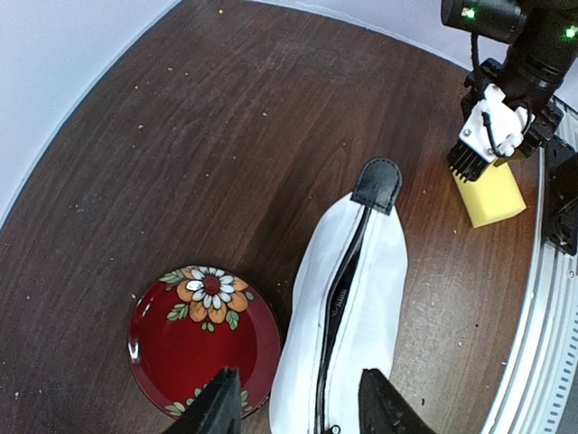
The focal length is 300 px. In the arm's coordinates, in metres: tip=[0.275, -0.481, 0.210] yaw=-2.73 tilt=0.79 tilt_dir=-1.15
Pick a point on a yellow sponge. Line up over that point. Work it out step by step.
Yellow sponge: pixel (492, 199)
Where the gripper would land: (302, 362)
Error right in the image ≈ 0.216 m
Error up in the image ≈ 0.151 m
Image right, in the arm's axes = (cos(yaw), sin(yaw)) = (cos(-2.73), sin(-2.73)) = (-0.916, -0.400)
Image up, in the arm's axes = (-sin(yaw), cos(yaw)) = (0.400, -0.916)
Move = error right * image right + error up * image up = 0.216 * (-0.916, -0.400) + 0.151 * (0.400, -0.916) = (-0.137, -0.225) m
Goal = tip + move = (0.275, -0.481) + (-0.137, -0.225) = (0.138, -0.706) m
Length of the move = sqrt((-0.137)^2 + (-0.225)^2) = 0.263 m
Lined up before moving (within 0.02 m)? 0.263 >= 0.02, so no
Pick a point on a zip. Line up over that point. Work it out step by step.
Zip: pixel (340, 287)
Where the gripper would land: (302, 362)
Error right in the image ≈ 0.025 m
Error up in the image ≈ 0.049 m
Image right, in the arm's axes = (cos(yaw), sin(yaw)) = (cos(-2.73), sin(-2.73)) = (-0.916, -0.400)
Image up, in the arm's axes = (-sin(yaw), cos(yaw)) = (0.400, -0.916)
Move = error right * image right + error up * image up = 0.025 * (-0.916, -0.400) + 0.049 * (0.400, -0.916) = (-0.003, -0.055) m
Goal = tip + move = (0.275, -0.481) + (-0.003, -0.055) = (0.272, -0.536) m
Length of the move = sqrt((-0.003)^2 + (-0.055)^2) = 0.055 m
Lined up before moving (within 0.02 m)? 0.055 >= 0.02, so no
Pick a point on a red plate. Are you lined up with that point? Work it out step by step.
Red plate: pixel (200, 323)
Where the gripper would land: (302, 362)
Error right in the image ≈ -0.101 m
Error up in the image ≈ 0.027 m
Image right, in the arm's axes = (cos(yaw), sin(yaw)) = (cos(-2.73), sin(-2.73)) = (-0.916, -0.400)
Image up, in the arm's axes = (-sin(yaw), cos(yaw)) = (0.400, -0.916)
Move = error right * image right + error up * image up = -0.101 * (-0.916, -0.400) + 0.027 * (0.400, -0.916) = (0.103, 0.016) m
Goal = tip + move = (0.275, -0.481) + (0.103, 0.016) = (0.378, -0.465) m
Length of the move = sqrt(0.103^2 + 0.016^2) = 0.104 m
Lined up (within 0.02 m)? 0.104 >= 0.02, so no
